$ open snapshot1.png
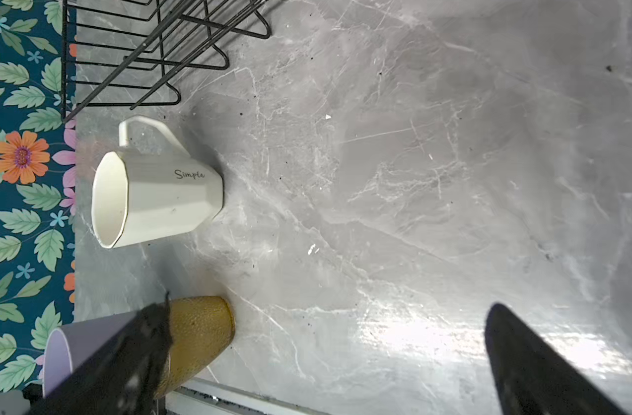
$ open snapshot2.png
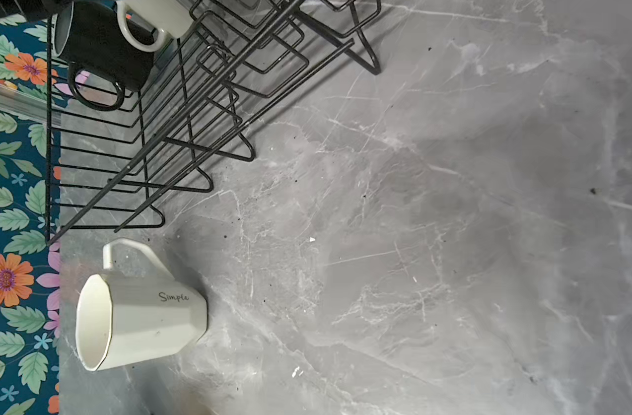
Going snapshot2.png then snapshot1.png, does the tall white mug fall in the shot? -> no
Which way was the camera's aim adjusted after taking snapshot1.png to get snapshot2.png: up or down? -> up
